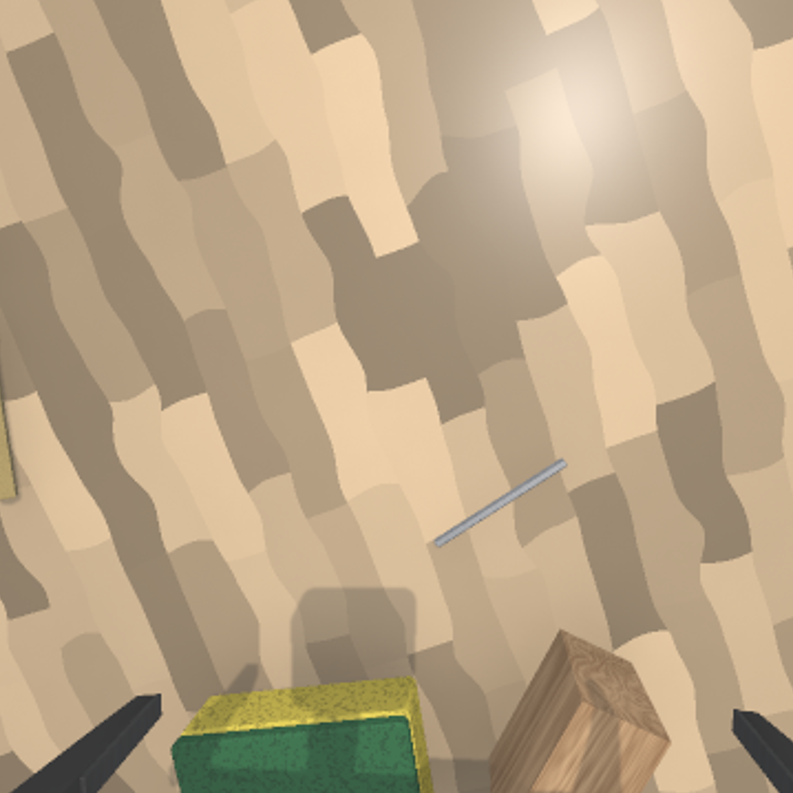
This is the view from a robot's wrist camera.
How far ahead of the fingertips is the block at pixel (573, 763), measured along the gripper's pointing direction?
Around 2.5 inches forward.
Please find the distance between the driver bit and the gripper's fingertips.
I estimate 4.3 inches.
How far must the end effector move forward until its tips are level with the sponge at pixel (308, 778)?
About 3.3 inches.
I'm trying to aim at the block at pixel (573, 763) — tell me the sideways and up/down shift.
The move is 1.6 inches right and 2.3 inches down.
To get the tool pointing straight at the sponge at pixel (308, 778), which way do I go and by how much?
2.0 inches left and 3.2 inches down should do it.
